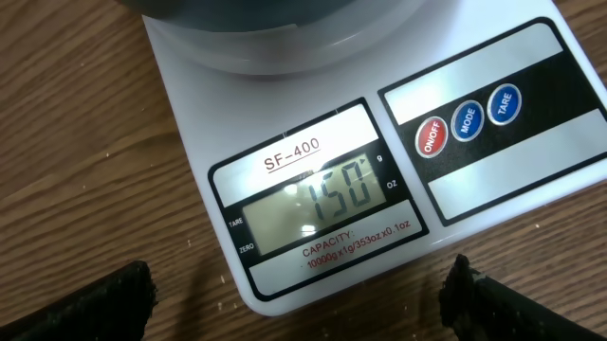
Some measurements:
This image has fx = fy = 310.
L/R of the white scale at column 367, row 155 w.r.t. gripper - right
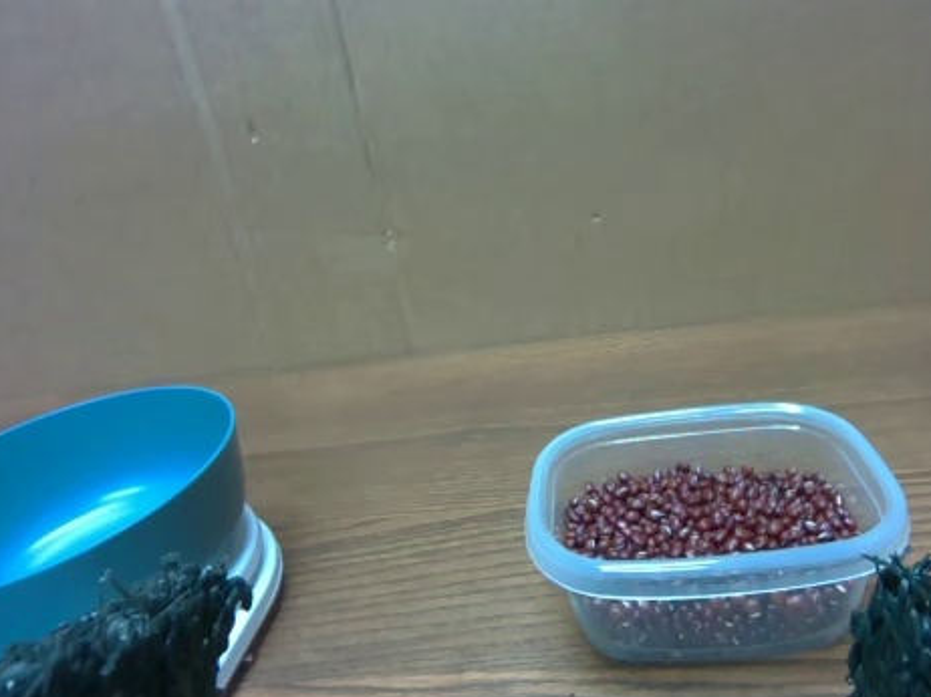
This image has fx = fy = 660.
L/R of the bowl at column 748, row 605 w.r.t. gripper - right
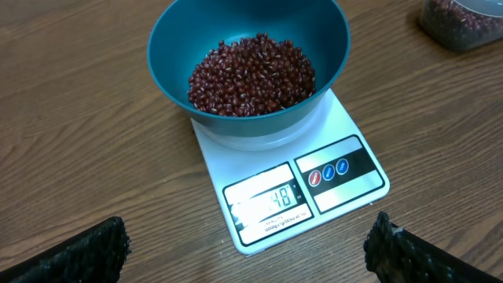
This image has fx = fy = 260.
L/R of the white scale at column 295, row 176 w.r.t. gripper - right
